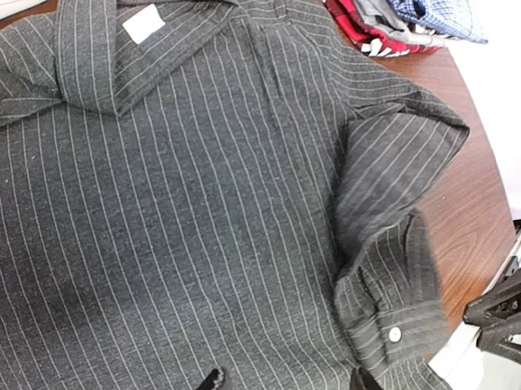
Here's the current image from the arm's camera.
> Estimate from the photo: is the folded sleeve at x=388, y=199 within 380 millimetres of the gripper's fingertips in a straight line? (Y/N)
Y
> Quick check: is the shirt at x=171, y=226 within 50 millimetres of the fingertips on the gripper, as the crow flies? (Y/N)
N
